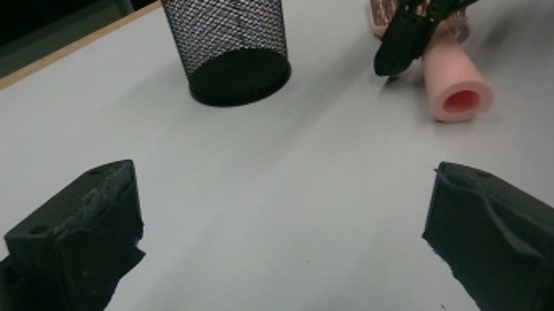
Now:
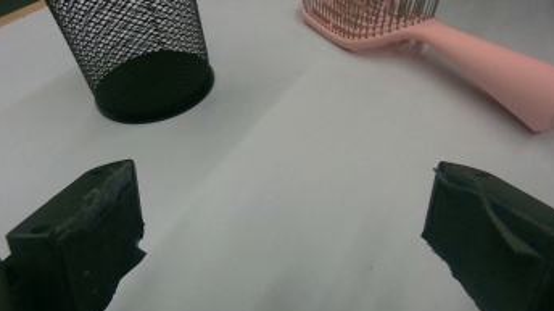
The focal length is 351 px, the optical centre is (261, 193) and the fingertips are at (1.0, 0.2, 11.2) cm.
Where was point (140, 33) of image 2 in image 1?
[232, 30]
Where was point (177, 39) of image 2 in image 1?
[262, 37]
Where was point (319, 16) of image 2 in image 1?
[380, 18]
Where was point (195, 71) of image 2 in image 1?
[274, 65]
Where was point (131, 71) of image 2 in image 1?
[220, 64]
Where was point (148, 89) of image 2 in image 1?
[234, 79]
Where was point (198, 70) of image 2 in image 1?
[277, 64]
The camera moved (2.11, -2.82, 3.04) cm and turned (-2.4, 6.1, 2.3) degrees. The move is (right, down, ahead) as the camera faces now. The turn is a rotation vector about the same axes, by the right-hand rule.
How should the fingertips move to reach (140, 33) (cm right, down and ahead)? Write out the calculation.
In image 1: (232, 30)
Lens distortion: small
Without the rotation = (232, 30) rotated by (2.4, -6.1, -2.3) degrees = (186, 11)
Disparity in x = 186 - 140 = 46 px
Pixels from centre = 186 - 261 = -75 px
Depth = (focal length * move right - pixels from centre * move ahead) / disparity = (351 * 2.11 - (-75) * 3.04) / 46 = (740.61 - (-228)) / 46 = 968.61 / 46 = 21.1 cm
Right of the camera = (x - centre x) * depth / focal length = (140 - 261) * 21.1 / 351 = -7.3 cm
Down from the camera = (y - centre y) * depth / focal length = (33 - 193) * 21.1 / 351 = -9.6 cm
From the fingertips = (right, down, depth) - fingertips = (-7.3, -9.6, 21.1) - (1.0, 0.2, 11.2) = (-8.3, -9.8, 9.9) cm
Would closing now pinch that exact spot? no
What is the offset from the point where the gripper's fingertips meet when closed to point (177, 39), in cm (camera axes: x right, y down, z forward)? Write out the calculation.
In image 1: (262, 37)
Lens distortion: small
Without the rotation = (262, 37) rotated by (2.4, -6.1, -2.3) degrees = (217, 19)
Disparity in x = 217 - 177 = 40 px
Pixels from centre = 217 - 261 = -44 px
Depth = (focal length * move right - pixels from centre * move ahead) / disparity = (351 * 2.11 - (-44) * 3.04) / 40 = (740.61 - (-133.76)) / 40 = 874.37 / 40 = 21.9 cm
Right of the camera = (x - centre x) * depth / focal length = (177 - 261) * 21.9 / 351 = -5.2 cm
Down from the camera = (y - centre y) * depth / focal length = (39 - 193) * 21.9 / 351 = -9.6 cm
From the fingertips = (right, down, depth) - fingertips = (-5.2, -9.6, 21.9) - (1.0, 0.2, 11.2) = (-6.2, -9.8, 10.7) cm
Would closing now pinch that exact spot? no
